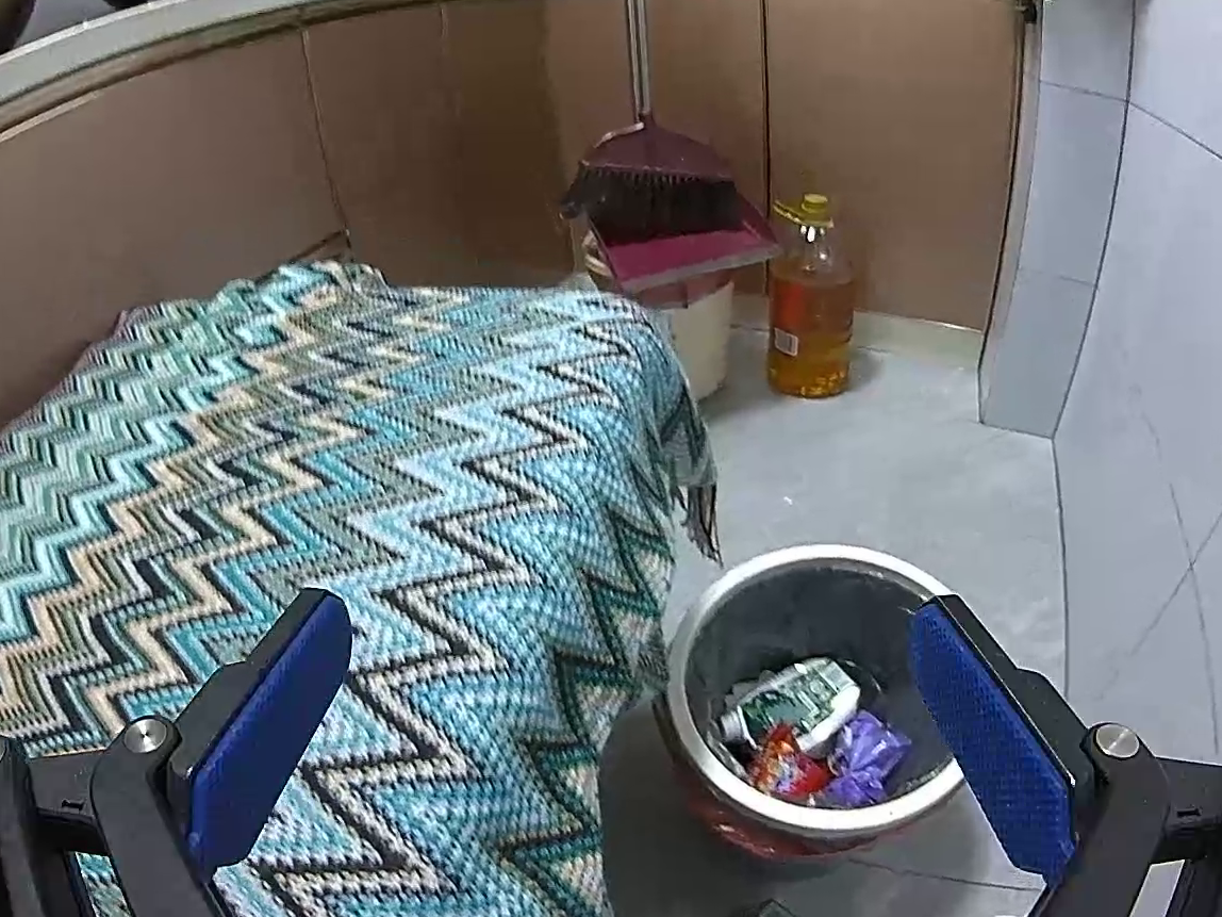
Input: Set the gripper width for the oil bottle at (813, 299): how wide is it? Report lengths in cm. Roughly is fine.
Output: Approximately 16 cm.
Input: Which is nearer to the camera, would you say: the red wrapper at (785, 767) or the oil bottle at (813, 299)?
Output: Going with the red wrapper.
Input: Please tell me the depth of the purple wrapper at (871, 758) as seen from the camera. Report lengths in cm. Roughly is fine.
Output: The purple wrapper at (871, 758) sits about 47 cm away.
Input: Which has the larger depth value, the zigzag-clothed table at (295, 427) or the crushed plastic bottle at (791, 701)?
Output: I'd go with the crushed plastic bottle.
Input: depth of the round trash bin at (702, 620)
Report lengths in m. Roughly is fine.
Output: The depth is 0.48 m.
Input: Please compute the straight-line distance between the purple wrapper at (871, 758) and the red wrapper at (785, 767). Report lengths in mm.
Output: That's roughly 75 mm.
